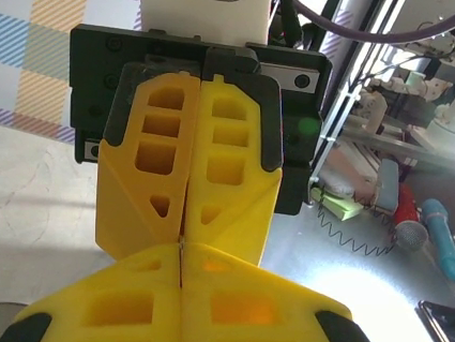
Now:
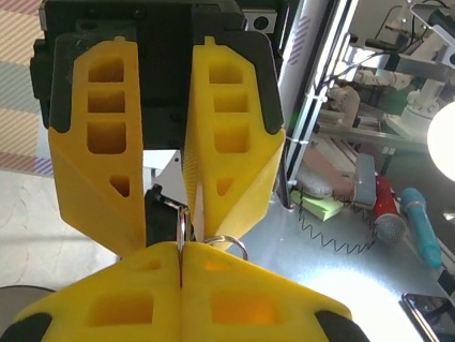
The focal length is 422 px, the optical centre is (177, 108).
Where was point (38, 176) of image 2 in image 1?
[61, 143]
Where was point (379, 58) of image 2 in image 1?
[419, 61]
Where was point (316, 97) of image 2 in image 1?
[349, 94]
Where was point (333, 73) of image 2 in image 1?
[370, 71]
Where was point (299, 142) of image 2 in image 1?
[326, 138]
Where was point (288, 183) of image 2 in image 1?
[310, 179]
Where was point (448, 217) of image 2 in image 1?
out of view
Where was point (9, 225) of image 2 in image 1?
[31, 185]
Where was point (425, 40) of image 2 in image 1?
out of view
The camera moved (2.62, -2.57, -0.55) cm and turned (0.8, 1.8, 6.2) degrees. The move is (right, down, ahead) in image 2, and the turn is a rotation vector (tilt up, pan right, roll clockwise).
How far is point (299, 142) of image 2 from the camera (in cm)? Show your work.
Match in image 1: (326, 138)
Lens distortion: small
Without the rotation = (326, 138) rotated by (-0.8, -1.8, -6.2) degrees = (314, 128)
Disparity in x = 314 - 299 = 15 px
Pixels from centre = 314 - 177 = 137 px
Depth = (focal length * move right - pixels from centre * move ahead) / disparity = (422 * 2.62 - 137 * (-0.55)) / 15 = (1105.64 - (-75.35)) / 15 = 1180.99 / 15 = 78.7 cm
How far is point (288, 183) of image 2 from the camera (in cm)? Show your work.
Match in image 1: (310, 179)
Lens distortion: small
Without the rotation = (310, 179) rotated by (-0.8, -1.8, -6.2) degrees = (303, 170)
Disparity in x = 303 - 288 = 15 px
Pixels from centre = 303 - 177 = 126 px
Depth = (focal length * move right - pixels from centre * move ahead) / disparity = (422 * 2.62 - 126 * (-0.55)) / 15 = (1105.64 - (-69.3)) / 15 = 1174.94 / 15 = 78.3 cm
